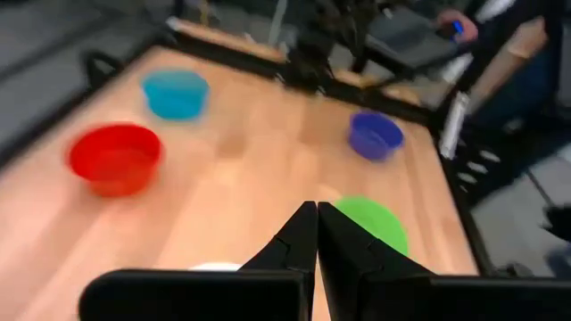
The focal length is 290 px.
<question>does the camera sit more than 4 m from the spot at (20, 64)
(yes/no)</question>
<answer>No</answer>
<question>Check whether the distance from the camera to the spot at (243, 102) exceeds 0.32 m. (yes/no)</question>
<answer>Yes</answer>
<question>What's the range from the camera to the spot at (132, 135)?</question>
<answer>0.447 m</answer>
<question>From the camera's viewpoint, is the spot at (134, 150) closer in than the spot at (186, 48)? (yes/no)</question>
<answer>Yes</answer>
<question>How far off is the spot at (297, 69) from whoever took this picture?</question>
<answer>0.700 m</answer>
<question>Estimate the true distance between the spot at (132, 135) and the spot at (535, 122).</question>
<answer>0.897 m</answer>
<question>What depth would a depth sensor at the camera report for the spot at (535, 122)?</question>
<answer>0.709 m</answer>
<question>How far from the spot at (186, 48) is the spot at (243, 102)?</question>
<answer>0.228 m</answer>
